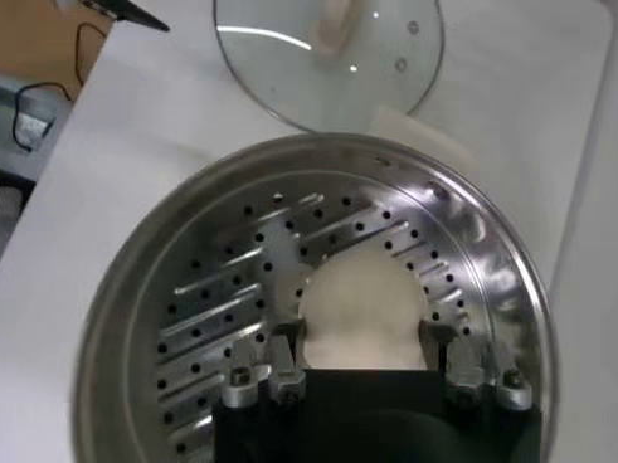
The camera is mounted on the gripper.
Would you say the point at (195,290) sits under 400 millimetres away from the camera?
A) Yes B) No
A) Yes
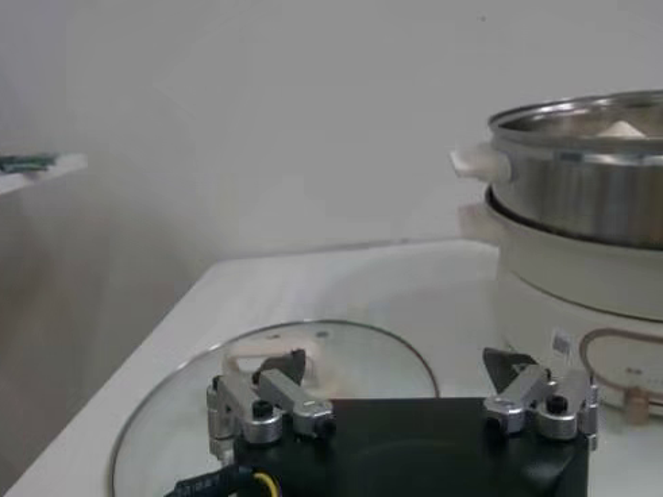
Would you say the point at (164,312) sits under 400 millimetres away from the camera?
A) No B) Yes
A) No
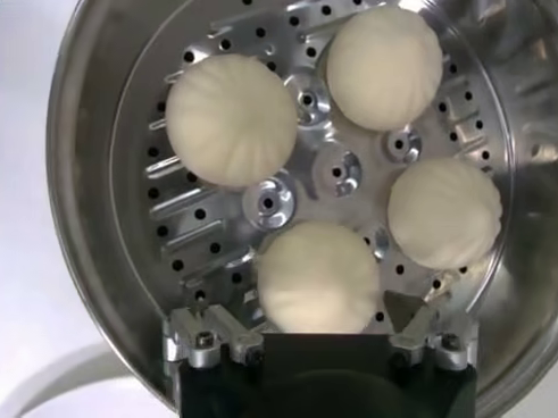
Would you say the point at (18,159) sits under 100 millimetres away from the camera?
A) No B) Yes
A) No
